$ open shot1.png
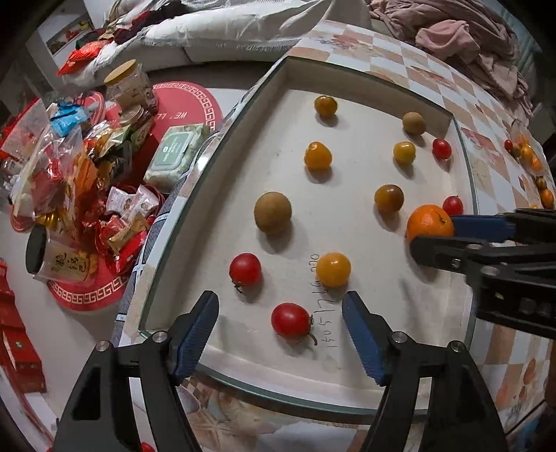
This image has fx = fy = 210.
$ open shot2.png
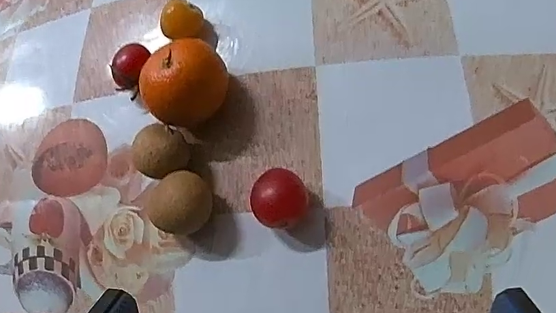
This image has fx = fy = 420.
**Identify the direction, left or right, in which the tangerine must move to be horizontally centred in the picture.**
right

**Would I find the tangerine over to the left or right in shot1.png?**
right

